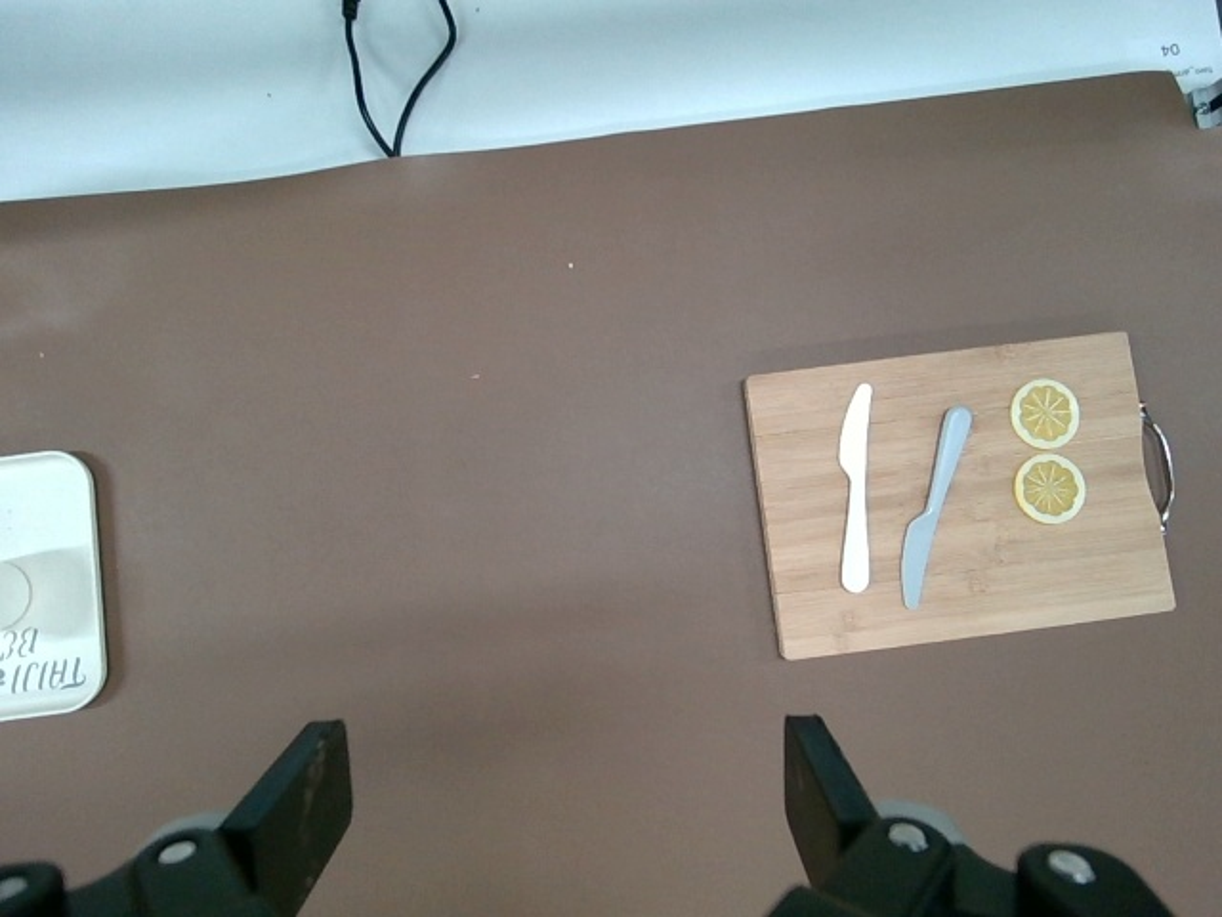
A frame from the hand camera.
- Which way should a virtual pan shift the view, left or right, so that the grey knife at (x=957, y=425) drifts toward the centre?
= right
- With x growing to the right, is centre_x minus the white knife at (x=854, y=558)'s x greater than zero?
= no
